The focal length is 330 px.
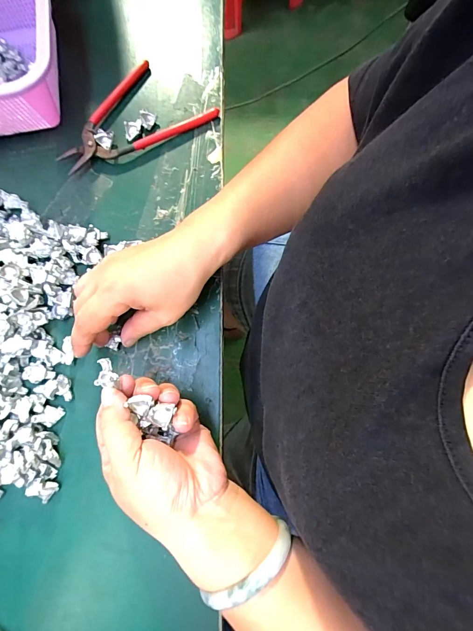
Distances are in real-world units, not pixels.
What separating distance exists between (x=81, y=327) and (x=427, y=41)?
0.27 meters

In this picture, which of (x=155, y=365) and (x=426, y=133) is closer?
(x=426, y=133)

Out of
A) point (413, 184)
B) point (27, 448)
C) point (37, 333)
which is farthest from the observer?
point (37, 333)

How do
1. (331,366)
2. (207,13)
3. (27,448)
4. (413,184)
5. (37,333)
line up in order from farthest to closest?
(207,13)
(37,333)
(27,448)
(331,366)
(413,184)

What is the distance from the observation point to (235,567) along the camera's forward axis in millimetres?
197

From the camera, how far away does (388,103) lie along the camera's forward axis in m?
0.20

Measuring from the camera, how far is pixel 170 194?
334 millimetres

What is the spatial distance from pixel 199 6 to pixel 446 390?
0.48 meters

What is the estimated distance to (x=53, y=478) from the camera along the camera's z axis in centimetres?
27.4

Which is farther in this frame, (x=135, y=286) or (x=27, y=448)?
(x=27, y=448)

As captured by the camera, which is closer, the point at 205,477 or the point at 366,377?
the point at 366,377

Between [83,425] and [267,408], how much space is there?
0.17m

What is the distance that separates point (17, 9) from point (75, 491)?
1.627 feet

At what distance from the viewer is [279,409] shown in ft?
0.69

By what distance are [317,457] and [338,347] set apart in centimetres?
5.6

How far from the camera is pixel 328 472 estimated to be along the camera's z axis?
0.509 feet

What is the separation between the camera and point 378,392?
0.14m

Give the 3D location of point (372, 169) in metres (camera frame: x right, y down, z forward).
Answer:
(0.072, -0.077, 0.175)

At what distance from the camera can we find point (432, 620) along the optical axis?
11.7cm

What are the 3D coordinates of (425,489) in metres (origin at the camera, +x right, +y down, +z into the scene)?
(0.072, 0.066, 0.126)

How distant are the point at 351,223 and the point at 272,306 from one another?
0.08 m

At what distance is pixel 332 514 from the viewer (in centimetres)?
15.0

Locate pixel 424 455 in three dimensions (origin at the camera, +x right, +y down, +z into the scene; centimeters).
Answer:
(7.3, 5.5, 12.9)
